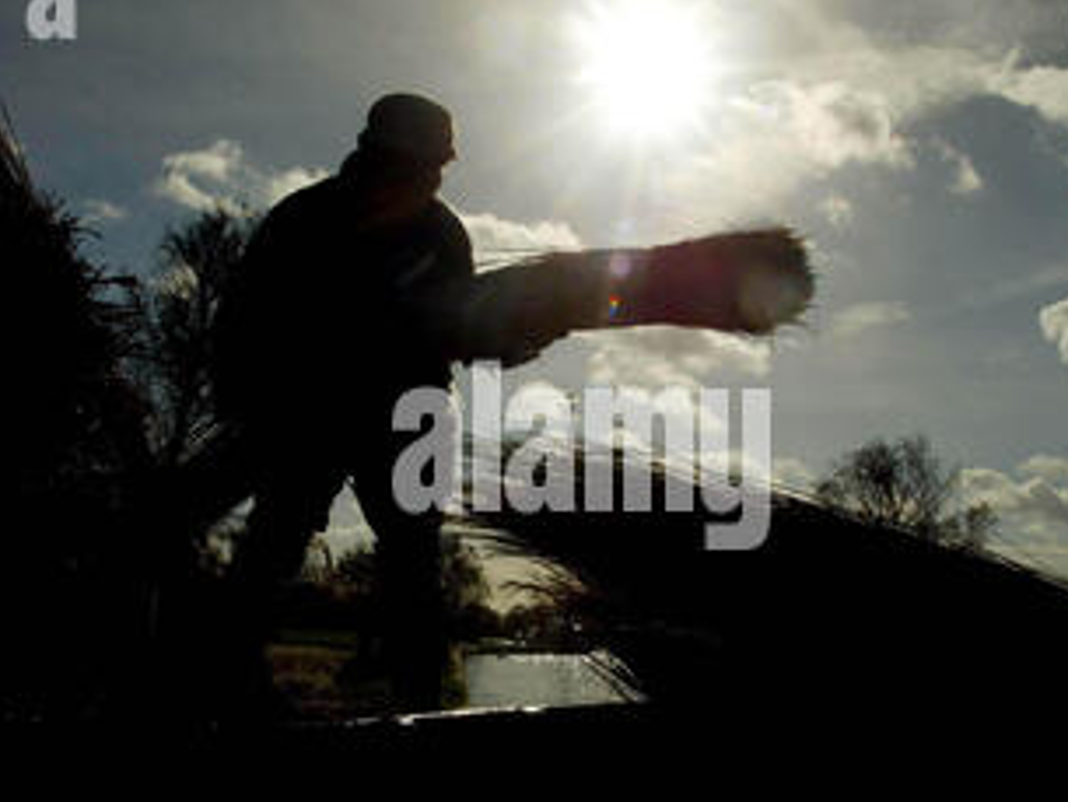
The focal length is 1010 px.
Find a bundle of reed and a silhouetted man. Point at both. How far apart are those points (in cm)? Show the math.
Bundle of reed: at (639, 292), depth ≈ 234.0 cm
Silhouetted man: at (348, 369), depth ≈ 289.3 cm
Gap in the image plane ≈ 81.2 cm
Depth gap = 289.3 − 234.0 = 55.3 cm
Distance = √(gap in the image plane² + depth gap²) = √(81.2² + 55.3²) = 98.2 cm
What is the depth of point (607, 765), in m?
1.65
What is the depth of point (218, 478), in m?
2.76
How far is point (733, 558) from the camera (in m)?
1.87
